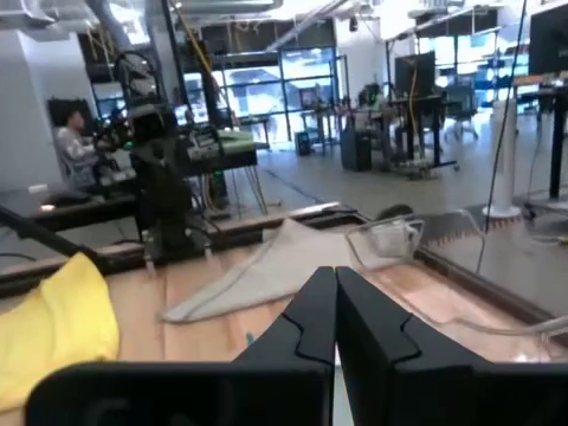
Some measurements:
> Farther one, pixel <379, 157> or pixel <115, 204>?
pixel <379, 157>
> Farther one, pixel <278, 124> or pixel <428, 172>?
pixel <278, 124>
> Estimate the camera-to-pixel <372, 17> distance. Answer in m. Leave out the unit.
5.37
